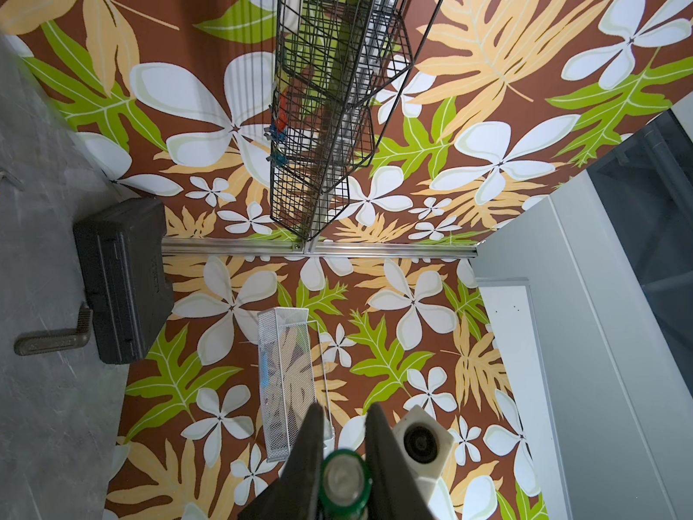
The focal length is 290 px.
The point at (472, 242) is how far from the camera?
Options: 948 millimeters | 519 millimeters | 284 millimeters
948 millimeters
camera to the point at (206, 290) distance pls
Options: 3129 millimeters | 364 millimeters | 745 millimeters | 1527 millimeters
745 millimeters
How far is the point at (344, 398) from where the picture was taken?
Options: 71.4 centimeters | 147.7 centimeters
71.4 centimeters
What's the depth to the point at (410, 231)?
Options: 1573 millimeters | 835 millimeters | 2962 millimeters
835 millimeters
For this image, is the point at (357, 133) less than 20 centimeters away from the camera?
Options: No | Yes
No
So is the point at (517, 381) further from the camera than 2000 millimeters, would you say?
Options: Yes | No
No
